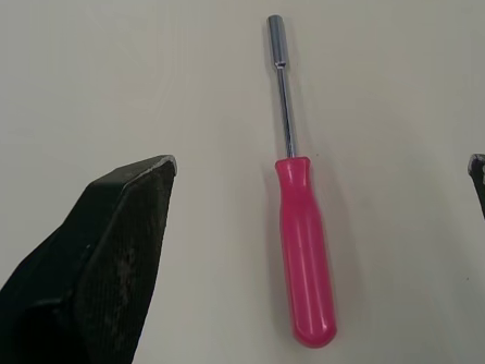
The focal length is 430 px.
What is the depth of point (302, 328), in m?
0.181
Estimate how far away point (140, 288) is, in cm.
7.7
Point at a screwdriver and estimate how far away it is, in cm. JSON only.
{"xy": [306, 257], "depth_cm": 19.1}
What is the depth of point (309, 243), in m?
0.193
